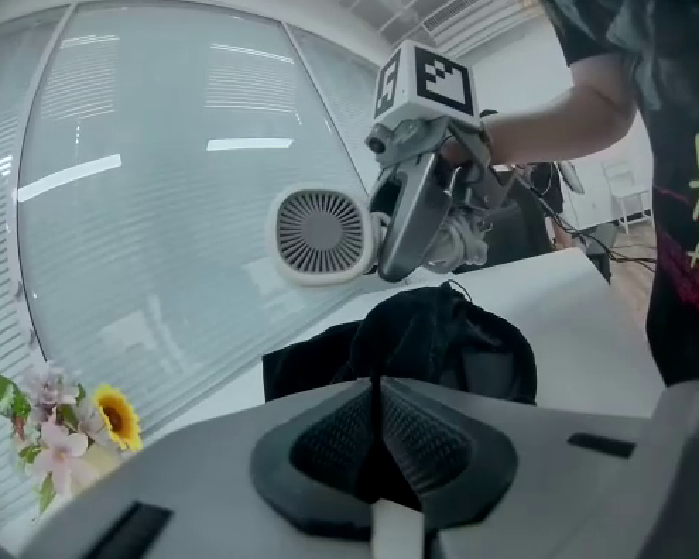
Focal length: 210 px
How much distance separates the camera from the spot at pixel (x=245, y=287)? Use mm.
503 mm
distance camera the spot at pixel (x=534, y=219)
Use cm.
37.4 cm
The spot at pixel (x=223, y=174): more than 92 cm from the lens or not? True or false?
False
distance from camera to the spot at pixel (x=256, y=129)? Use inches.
22.7 in
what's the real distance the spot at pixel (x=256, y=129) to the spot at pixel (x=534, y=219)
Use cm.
84.2 cm
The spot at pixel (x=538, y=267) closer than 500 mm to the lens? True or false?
True
